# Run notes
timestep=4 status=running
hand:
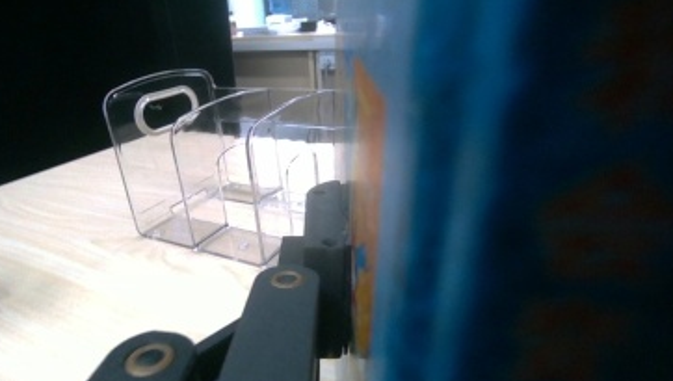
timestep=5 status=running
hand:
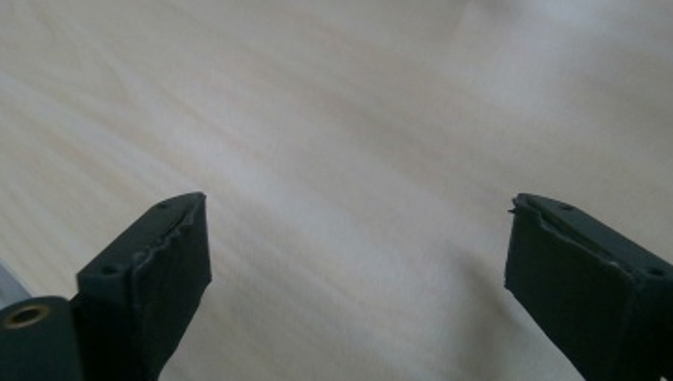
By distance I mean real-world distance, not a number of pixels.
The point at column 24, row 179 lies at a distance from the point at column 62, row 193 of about 0.016 m.
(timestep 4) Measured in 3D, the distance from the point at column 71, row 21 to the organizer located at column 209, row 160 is 1.302 m.
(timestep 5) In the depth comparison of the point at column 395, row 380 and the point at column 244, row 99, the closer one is the point at column 395, row 380.
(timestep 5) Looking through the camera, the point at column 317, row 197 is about 0.132 m away.
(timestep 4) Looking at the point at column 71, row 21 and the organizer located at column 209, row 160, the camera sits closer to the organizer located at column 209, row 160.
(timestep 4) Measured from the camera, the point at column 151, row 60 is 1.528 m away.
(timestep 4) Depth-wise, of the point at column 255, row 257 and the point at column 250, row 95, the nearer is the point at column 255, row 257.
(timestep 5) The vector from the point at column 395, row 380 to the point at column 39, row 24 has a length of 0.201 m.
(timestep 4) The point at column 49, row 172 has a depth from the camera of 0.602 m.
